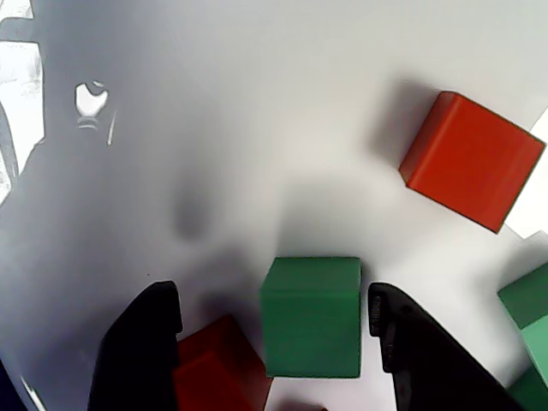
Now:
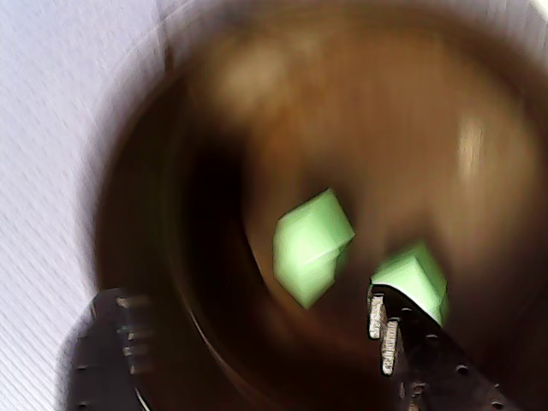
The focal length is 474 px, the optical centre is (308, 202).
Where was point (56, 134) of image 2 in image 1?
out of view
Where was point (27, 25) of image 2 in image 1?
out of view
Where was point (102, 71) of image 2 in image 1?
out of view
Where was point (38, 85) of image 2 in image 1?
out of view
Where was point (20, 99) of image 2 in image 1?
out of view
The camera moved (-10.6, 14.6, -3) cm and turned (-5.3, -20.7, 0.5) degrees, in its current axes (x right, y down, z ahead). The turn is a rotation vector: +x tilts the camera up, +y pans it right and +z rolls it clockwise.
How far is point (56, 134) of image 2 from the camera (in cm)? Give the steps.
In image 1: out of view, so can't triangulate
Estimated depth ≈ 23.1 cm
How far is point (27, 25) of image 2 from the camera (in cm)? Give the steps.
In image 1: out of view, so can't triangulate
Estimated depth ≈ 22.3 cm
